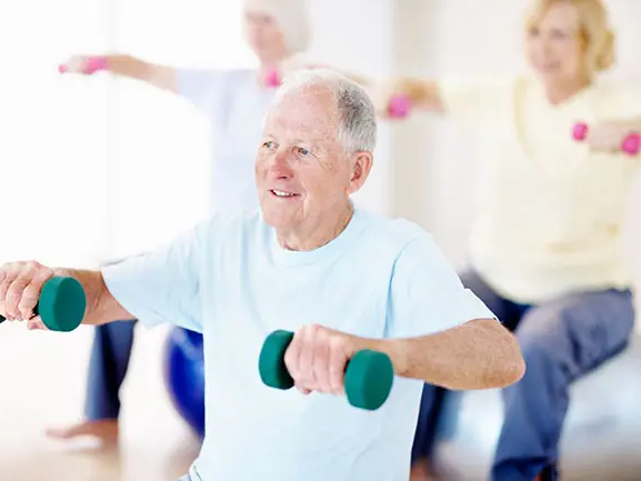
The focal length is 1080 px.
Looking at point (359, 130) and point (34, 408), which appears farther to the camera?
point (34, 408)

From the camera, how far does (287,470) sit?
1.56 meters

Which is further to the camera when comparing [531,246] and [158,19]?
[158,19]

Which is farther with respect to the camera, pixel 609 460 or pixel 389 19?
pixel 389 19

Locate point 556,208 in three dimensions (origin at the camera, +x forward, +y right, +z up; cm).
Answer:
(283, 62, 8)

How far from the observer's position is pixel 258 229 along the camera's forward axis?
167 centimetres

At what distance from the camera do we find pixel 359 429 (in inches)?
61.0

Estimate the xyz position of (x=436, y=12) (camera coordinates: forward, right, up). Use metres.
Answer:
(5.77, 0.62, 1.22)

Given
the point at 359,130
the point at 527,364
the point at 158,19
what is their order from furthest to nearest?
the point at 158,19
the point at 527,364
the point at 359,130

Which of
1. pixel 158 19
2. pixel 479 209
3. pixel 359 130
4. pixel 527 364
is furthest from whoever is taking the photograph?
pixel 158 19

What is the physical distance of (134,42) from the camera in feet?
17.7

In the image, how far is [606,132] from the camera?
256cm

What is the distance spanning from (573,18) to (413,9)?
2.93m

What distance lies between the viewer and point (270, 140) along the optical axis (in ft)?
5.12

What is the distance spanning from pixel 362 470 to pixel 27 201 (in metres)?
4.17

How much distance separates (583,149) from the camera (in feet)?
9.37

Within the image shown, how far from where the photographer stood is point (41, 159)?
5.38 metres

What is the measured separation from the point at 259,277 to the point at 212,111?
147 cm

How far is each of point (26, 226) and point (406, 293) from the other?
13.9 feet

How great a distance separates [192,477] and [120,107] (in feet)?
13.3

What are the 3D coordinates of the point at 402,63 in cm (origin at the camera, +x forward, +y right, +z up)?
(588, 45, 96)

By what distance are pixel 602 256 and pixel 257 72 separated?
1072 mm

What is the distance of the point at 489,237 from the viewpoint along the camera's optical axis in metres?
2.91
